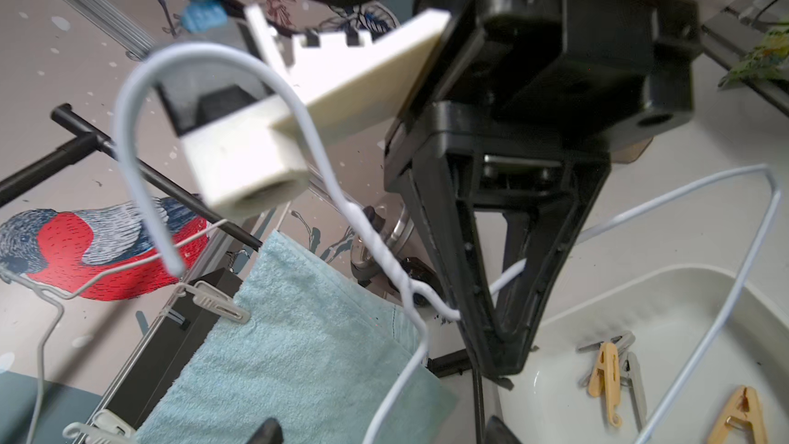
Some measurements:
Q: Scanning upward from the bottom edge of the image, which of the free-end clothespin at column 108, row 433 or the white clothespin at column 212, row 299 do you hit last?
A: The white clothespin
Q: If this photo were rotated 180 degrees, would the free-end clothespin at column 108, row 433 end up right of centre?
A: Yes
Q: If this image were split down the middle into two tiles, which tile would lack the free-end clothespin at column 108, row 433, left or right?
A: Right
